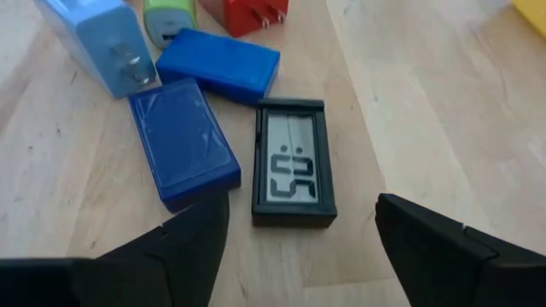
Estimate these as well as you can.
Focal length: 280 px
Relative to the gripper's fingertips, what are the x, y and z of the red plug? Camera axes x forward, y right, z down; units mm.
[70, -29, -108]

How is the black rectangular clock positioned relative to the gripper's fingertips? Answer with x, y, z in mm, where the camera axes are x forward, y right, z down.
[10, -2, -3]

